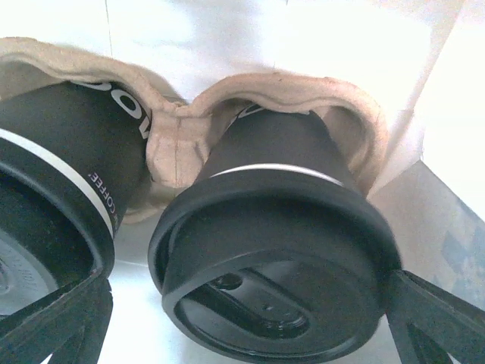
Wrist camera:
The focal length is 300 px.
[request] Between the spot at pixel (470, 320) and the spot at pixel (226, 91), what's closest to the camera?
[reply] spot at pixel (470, 320)
[request] Does the spot at pixel (45, 334) lie farther from the camera than the spot at pixel (201, 74)? True or false?
[reply] false
[request] Based on this photo, what's the distance between the spot at pixel (273, 22) and the spot at pixel (426, 14)? I need it in m.
[reply] 0.079
[request] Depth estimate for the spot at pixel (426, 14), please. I need it in m.
[reply] 0.153
[request] Range to the spot at pixel (273, 22)? I need it in m.
[reply] 0.158
[request] Tell me how far into the scene the spot at pixel (169, 145) sits, measured from the camera. I need it in m.
[reply] 0.173
[request] If I drew a straight line from the spot at pixel (201, 74) to the spot at pixel (470, 320), how long would it be? I need it in m.
[reply] 0.162
